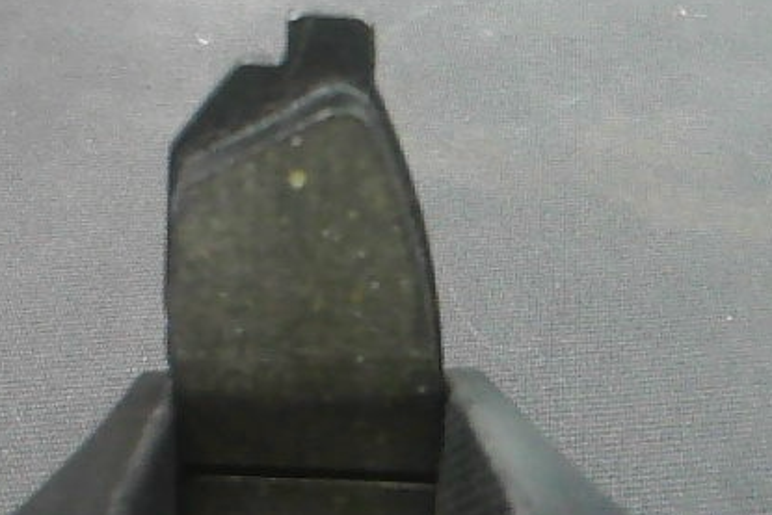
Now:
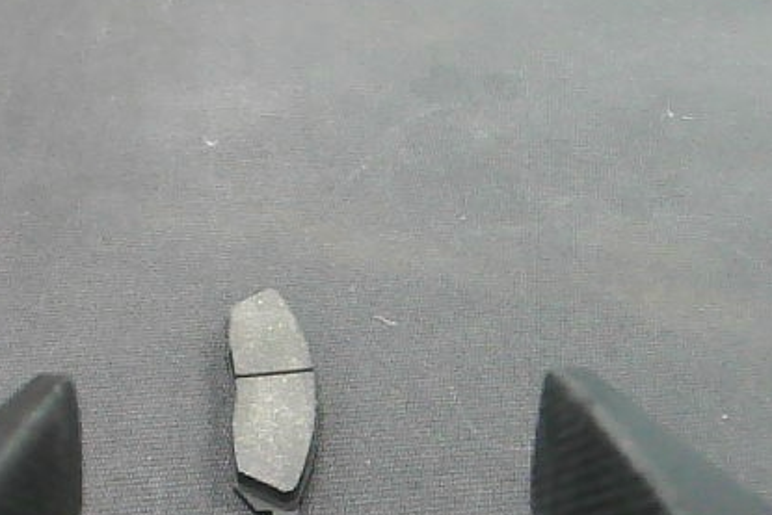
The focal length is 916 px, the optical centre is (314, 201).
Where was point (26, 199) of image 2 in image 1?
[13, 98]
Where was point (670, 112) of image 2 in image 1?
[682, 10]
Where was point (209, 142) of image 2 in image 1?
[202, 40]
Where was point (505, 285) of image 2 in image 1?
[508, 187]
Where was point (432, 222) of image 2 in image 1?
[434, 122]
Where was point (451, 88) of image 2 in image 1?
out of view
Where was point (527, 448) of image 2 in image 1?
[527, 350]
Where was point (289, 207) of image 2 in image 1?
hidden
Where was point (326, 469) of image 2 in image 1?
hidden
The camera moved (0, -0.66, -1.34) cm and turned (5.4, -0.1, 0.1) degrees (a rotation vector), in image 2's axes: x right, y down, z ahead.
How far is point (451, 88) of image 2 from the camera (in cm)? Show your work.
Match in image 1: out of view, so can't triangulate
Estimated depth ≈ 56.8 cm
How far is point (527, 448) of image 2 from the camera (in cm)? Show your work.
Match in image 1: (527, 350)
Lens distortion: small
Corrected for the turn = (527, 350) rotated by (-5.4, 0.1, -0.1) degrees = (533, 440)
Disparity in y = 440 - 448 = -8 px, too small to triangulate
Estimated depth ≈ 36.9 cm
